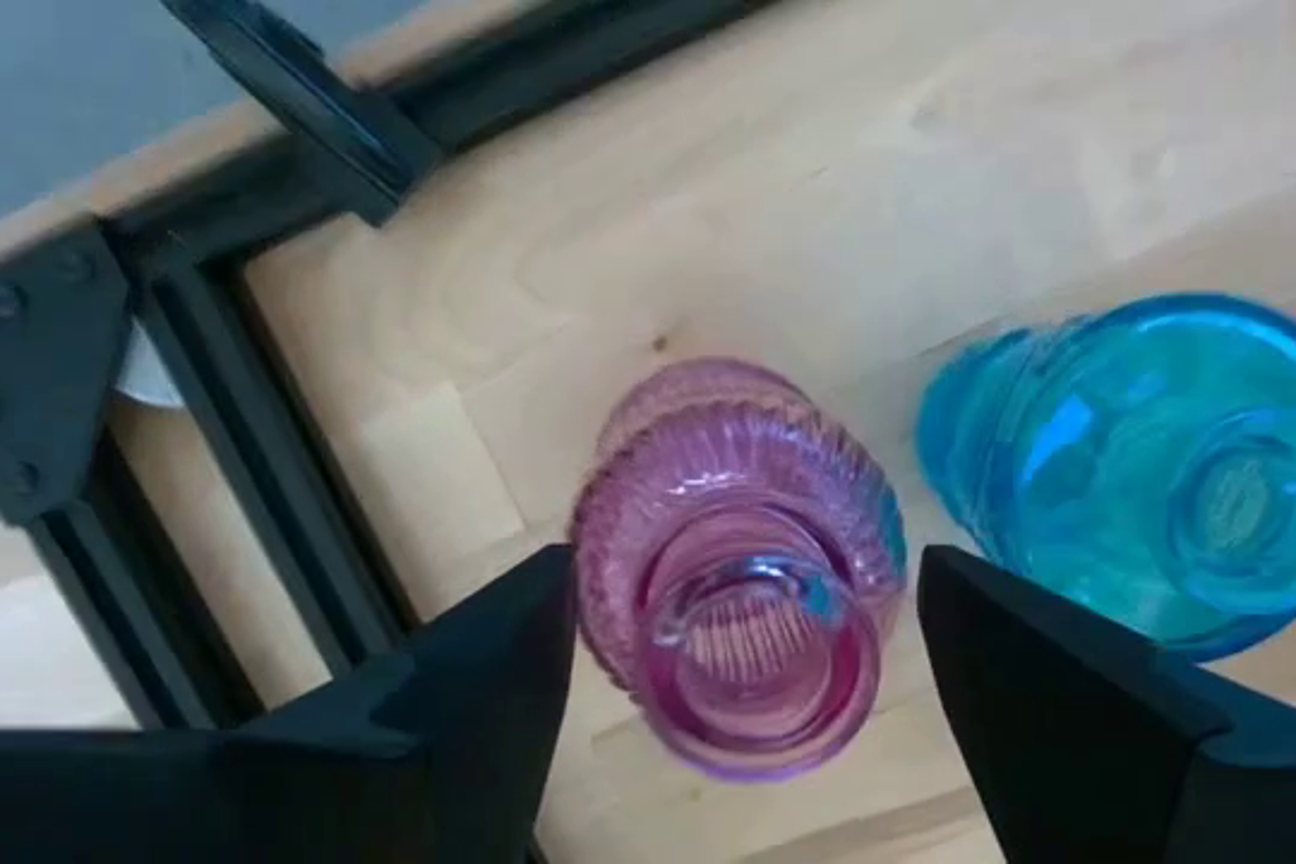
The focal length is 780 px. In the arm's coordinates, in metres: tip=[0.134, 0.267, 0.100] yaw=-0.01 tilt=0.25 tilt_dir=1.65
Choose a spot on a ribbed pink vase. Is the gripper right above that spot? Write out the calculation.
Ribbed pink vase: pixel (733, 519)
Spot straight below the gripper: (746, 575)
Error right in the picture ~ -0.001 m
Error up in the picture ~ 0.007 m
Picture right, in the arm's axes = (cos(yaw), sin(yaw)) = (cos(-0.01), sin(-0.01)) = (1.000, -0.010)
Picture up, in the arm's axes = (-sin(yaw), cos(yaw)) = (0.010, 1.000)
Move = error right * picture right + error up * picture up = -0.001 * (1.000, -0.010) + 0.007 * (0.010, 1.000) = (-0.001, 0.007) m
Target = tip + move = (0.134, 0.267) + (-0.001, 0.007) = (0.133, 0.274) m
Distance to move = sqrt((-0.001)**2 + 0.007**2) = 0.007 m
Lined up (within 0.02 m)? 0.007 < 0.02, so yes
